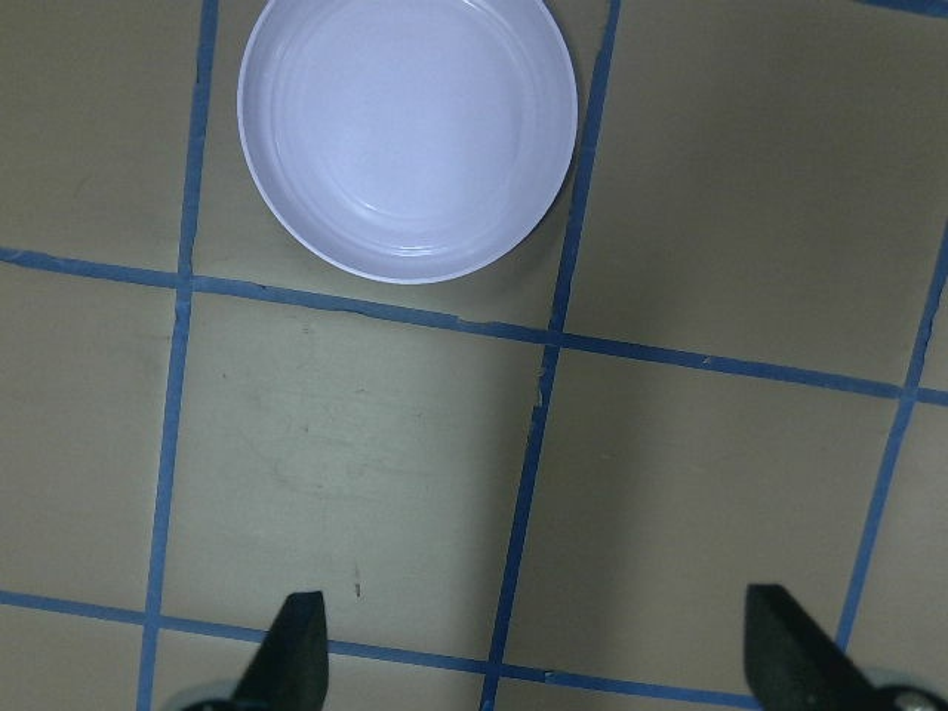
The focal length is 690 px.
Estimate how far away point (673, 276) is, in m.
0.450
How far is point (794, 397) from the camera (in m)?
0.464
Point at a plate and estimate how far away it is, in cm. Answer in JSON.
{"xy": [409, 125], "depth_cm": 43.0}
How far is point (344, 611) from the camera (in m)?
0.485
